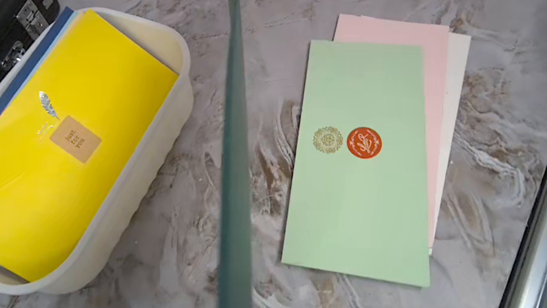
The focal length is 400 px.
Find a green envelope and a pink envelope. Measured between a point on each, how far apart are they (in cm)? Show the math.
Green envelope: at (358, 197), depth ~ 33.7 cm
Pink envelope: at (358, 28), depth ~ 43.1 cm
Offset across the image ~ 16.0 cm
Depth offset = 43.1 - 33.7 = 9.4 cm
Total distance = sqrt(offset across the image**2 + depth offset**2) = sqrt(16.0**2 + 9.4**2) = 18.6 cm
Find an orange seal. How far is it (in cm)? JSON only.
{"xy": [366, 142], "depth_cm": 36.4}
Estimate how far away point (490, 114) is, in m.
0.365
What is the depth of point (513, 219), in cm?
32.0
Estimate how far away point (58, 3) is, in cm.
48.9
